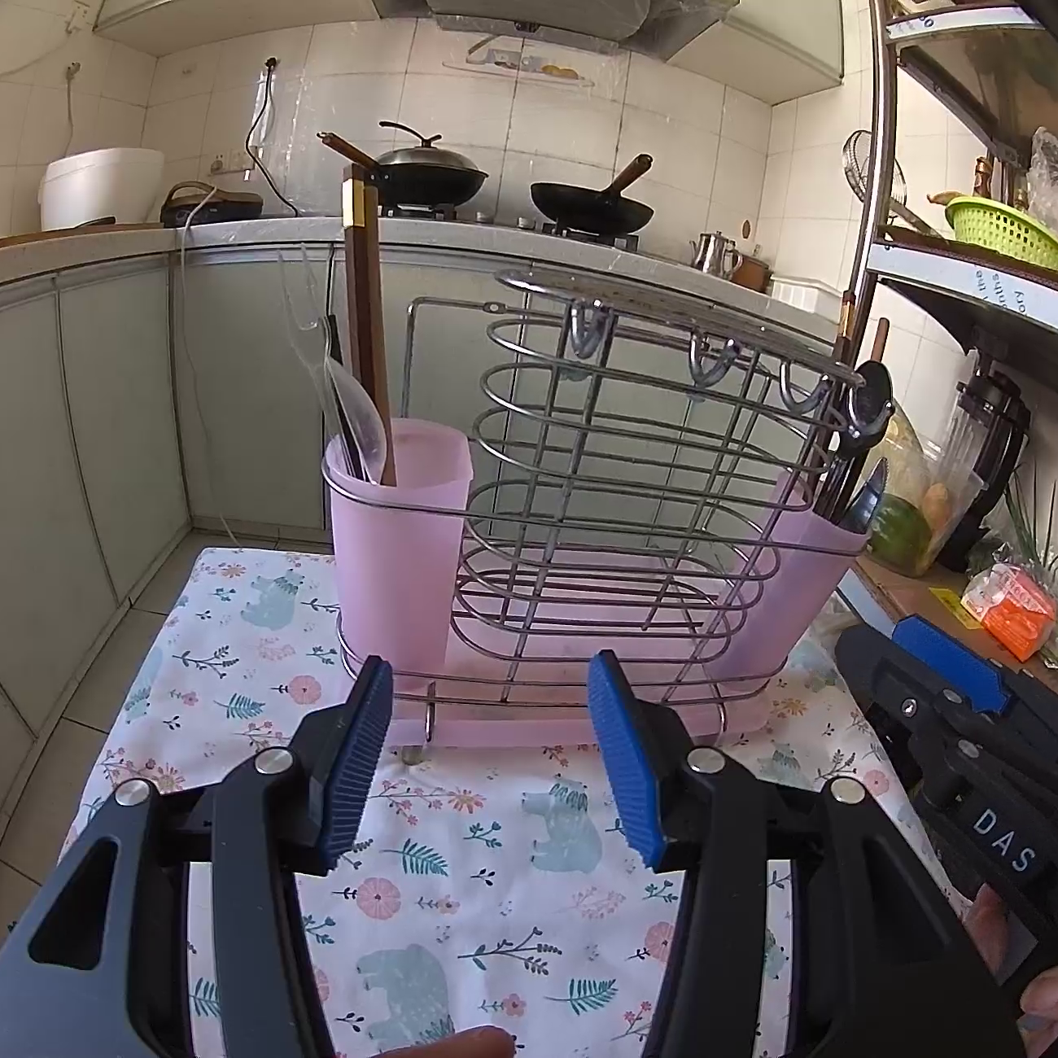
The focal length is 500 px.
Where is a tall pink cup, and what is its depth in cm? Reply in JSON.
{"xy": [395, 560], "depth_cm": 19.7}
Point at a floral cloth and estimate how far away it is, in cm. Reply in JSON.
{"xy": [490, 890], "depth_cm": 19.7}
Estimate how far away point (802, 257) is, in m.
1.04
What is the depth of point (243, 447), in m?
1.05
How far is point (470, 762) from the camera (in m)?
0.26
